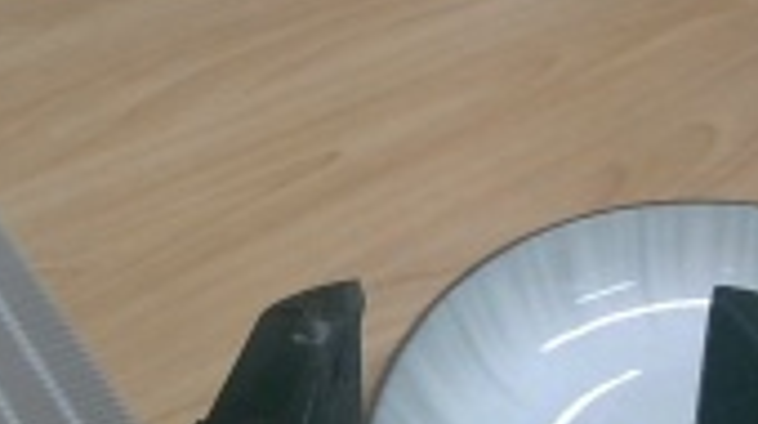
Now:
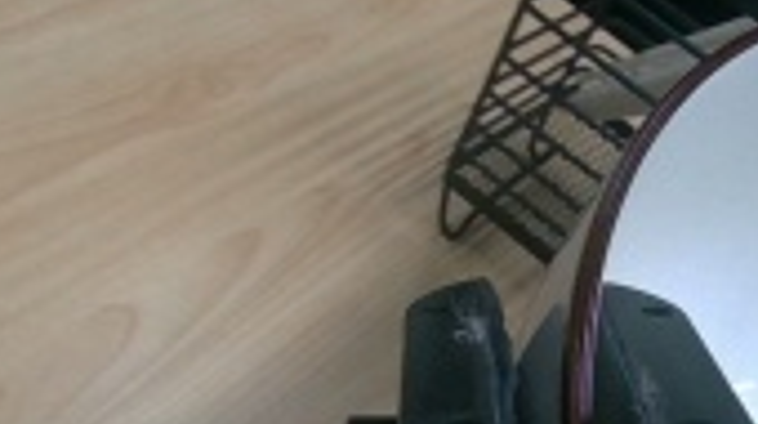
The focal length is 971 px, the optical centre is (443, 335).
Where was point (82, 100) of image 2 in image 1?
out of view
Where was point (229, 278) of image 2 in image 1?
out of view
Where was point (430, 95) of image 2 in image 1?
out of view
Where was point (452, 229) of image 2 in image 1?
out of view
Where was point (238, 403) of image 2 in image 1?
out of view
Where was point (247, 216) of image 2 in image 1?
out of view
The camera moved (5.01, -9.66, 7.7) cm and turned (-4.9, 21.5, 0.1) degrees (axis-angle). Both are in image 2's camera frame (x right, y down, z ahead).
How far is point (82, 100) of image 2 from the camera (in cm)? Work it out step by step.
Match in image 1: out of view, so can't triangulate
Depth by eye: about 31.0 cm
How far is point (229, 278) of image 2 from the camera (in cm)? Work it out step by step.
Match in image 1: out of view, so can't triangulate
Depth by eye: about 28.6 cm
